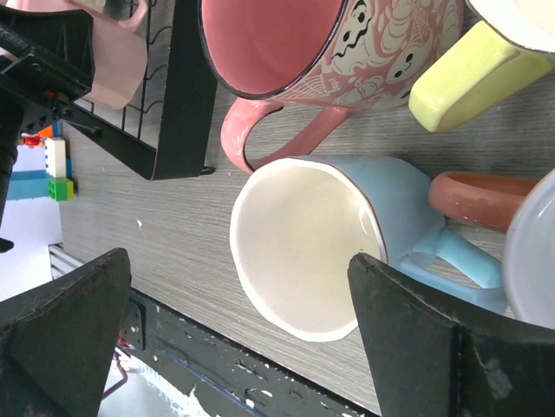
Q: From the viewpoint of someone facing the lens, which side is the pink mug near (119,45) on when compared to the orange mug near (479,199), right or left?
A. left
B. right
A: B. right
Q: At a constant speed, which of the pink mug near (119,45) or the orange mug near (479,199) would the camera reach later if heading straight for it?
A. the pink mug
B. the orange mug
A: A. the pink mug
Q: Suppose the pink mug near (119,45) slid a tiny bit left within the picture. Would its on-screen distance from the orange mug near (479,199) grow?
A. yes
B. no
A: A. yes
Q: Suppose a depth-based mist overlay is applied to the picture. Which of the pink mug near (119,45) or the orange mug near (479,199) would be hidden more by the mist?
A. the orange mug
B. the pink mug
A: B. the pink mug
